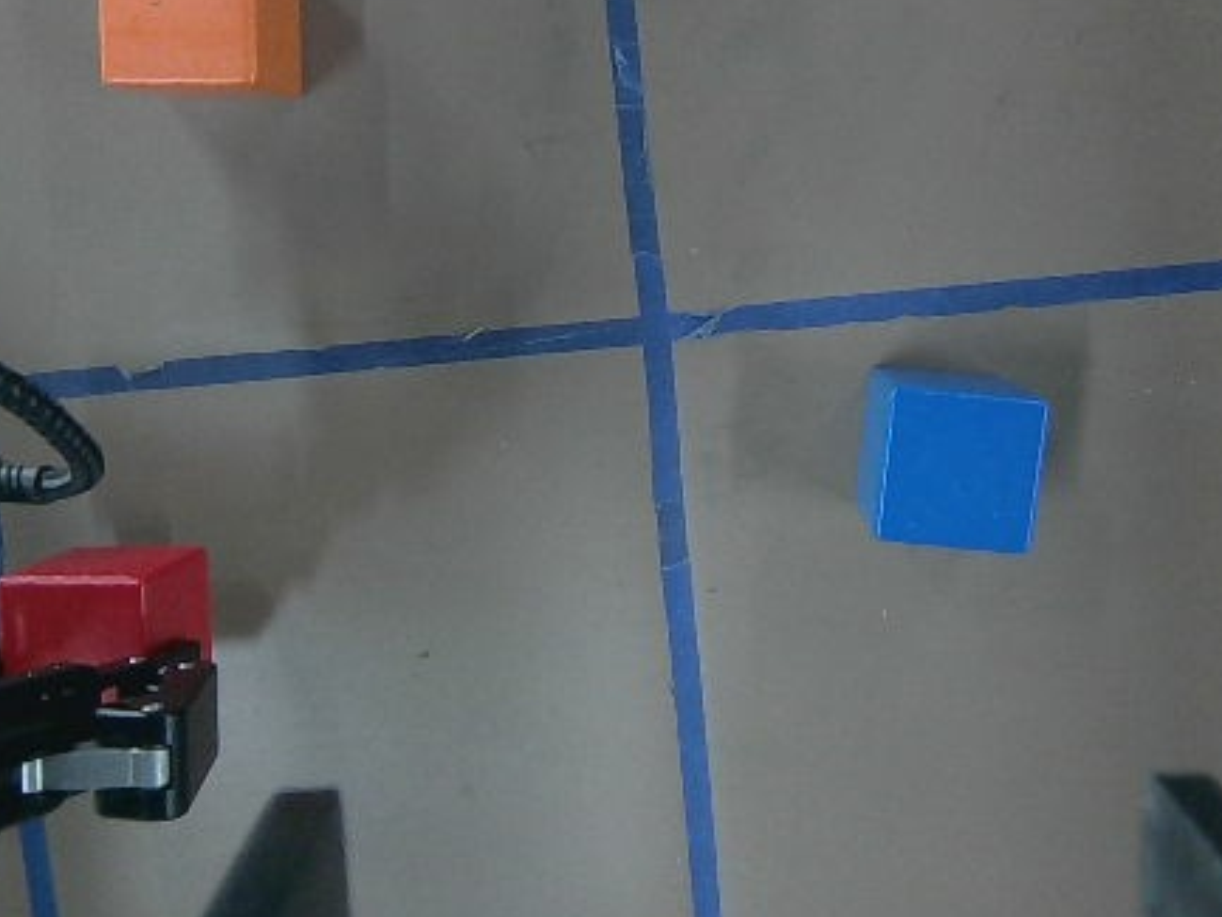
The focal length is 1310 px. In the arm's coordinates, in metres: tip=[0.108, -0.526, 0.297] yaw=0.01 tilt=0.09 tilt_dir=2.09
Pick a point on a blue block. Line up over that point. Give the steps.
Blue block: pixel (955, 444)
Spot straight below the gripper: (714, 476)
Error right in the picture ≈ 0.073 m
Error up in the picture ≈ 0.015 m
Picture right, in the arm's axes = (cos(yaw), sin(yaw)) = (cos(0.01), sin(0.01)) = (1.000, 0.010)
Picture up, in the arm's axes = (-sin(yaw), cos(yaw)) = (-0.010, 1.000)
Move = error right × picture right + error up × picture up = 0.073 × (1.000, 0.010) + 0.015 × (-0.010, 1.000) = (0.073, 0.016) m
Target = tip + move = (0.108, -0.526) + (0.073, 0.016) = (0.181, -0.510) m
Distance to move = √(0.073² + 0.016²) = 0.075 m
Lined up before the move (within 0.02 m)? 0.075 ≥ 0.02, so no
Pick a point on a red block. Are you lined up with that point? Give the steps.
Red block: pixel (103, 605)
Spot straight below the gripper: (714, 476)
Error right in the picture ≈ -0.183 m
Error up in the picture ≈ -0.024 m
Picture right, in the arm's axes = (cos(yaw), sin(yaw)) = (cos(0.01), sin(0.01)) = (1.000, 0.010)
Picture up, in the arm's axes = (-sin(yaw), cos(yaw)) = (-0.010, 1.000)
Move = error right × picture right + error up × picture up = -0.183 × (1.000, 0.010) + (-0.024) × (-0.010, 1.000) = (-0.183, -0.026) m
Target = tip + move = (0.108, -0.526) + (-0.183, -0.026) = (-0.075, -0.552) m
Distance to move = √((-0.183)² + (-0.026)²) = 0.185 m
Lined up (within 0.02 m)? 0.185 ≥ 0.02, so no
